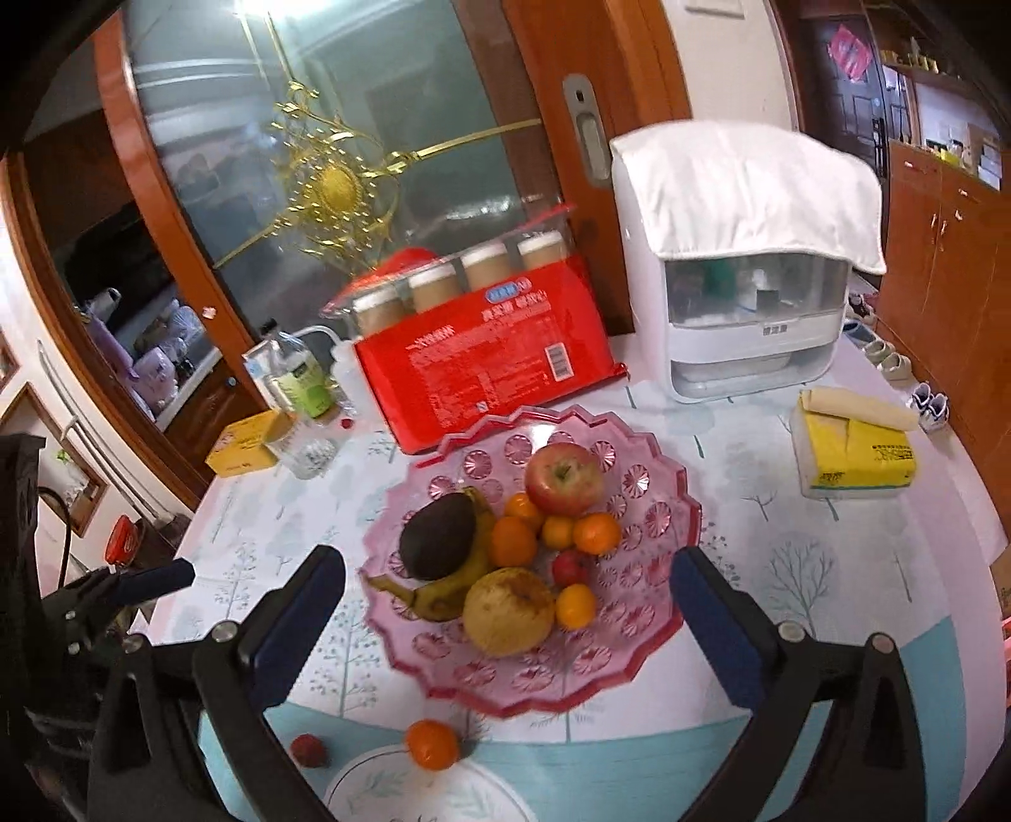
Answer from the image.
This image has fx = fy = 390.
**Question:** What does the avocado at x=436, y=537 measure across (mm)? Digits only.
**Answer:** 70

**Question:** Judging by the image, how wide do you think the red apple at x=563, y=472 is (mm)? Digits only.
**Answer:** 63

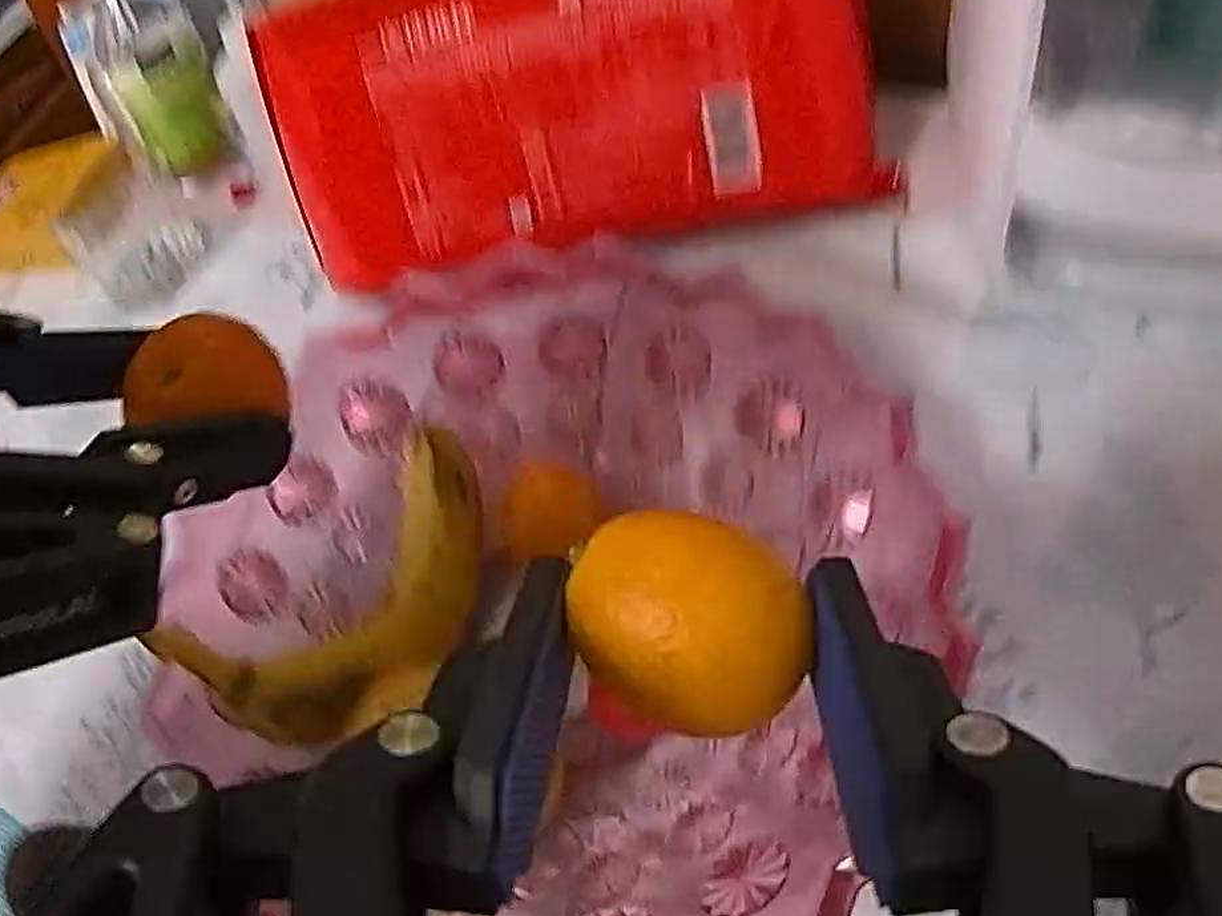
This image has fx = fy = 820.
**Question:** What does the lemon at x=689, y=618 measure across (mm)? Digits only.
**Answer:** 35

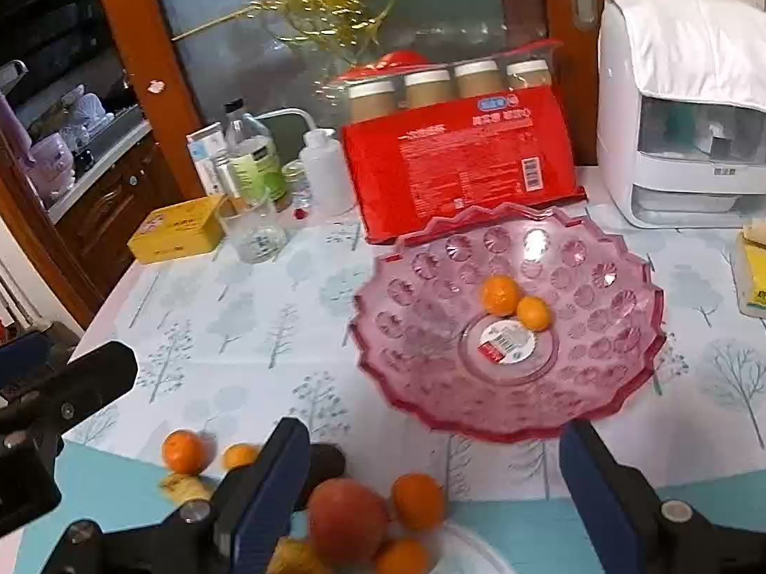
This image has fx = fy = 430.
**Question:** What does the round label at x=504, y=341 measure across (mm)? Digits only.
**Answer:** 51

